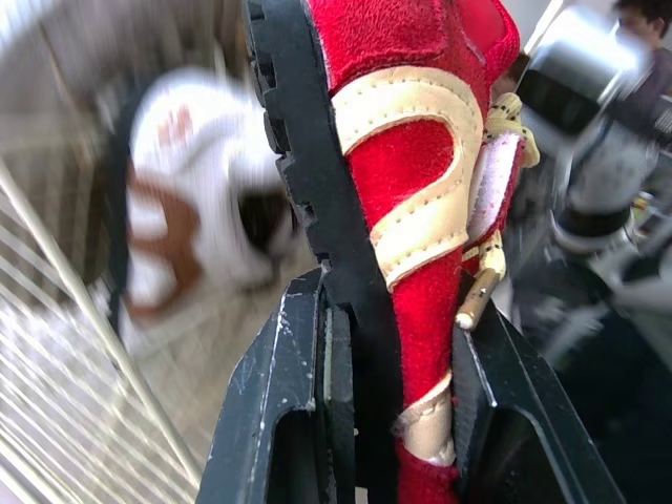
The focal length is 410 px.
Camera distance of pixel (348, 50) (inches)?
2.5
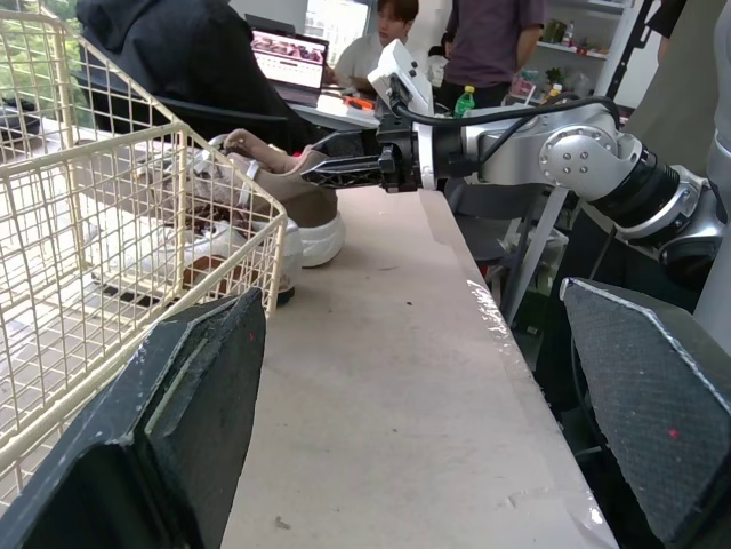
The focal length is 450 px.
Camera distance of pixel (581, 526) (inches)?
9.5
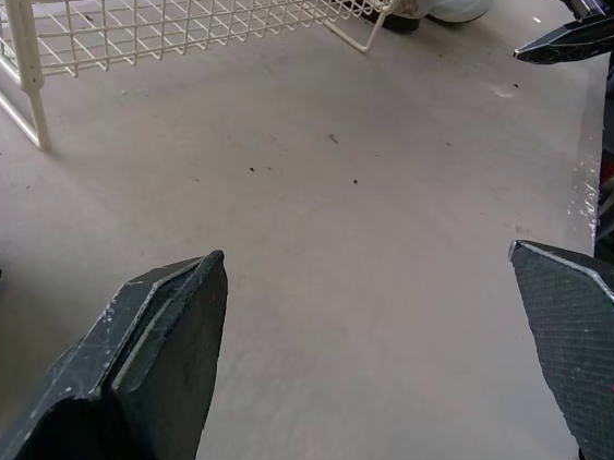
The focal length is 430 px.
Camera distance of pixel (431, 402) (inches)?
6.5
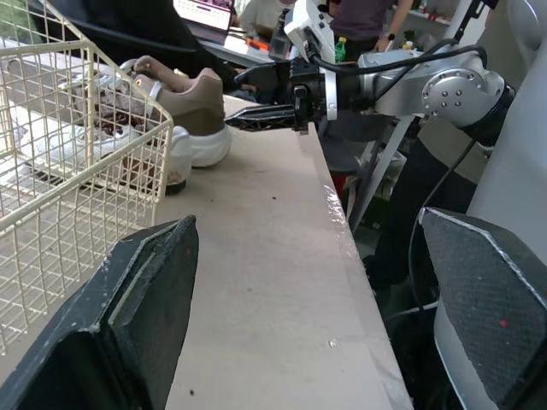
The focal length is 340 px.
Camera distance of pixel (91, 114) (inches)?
10.9
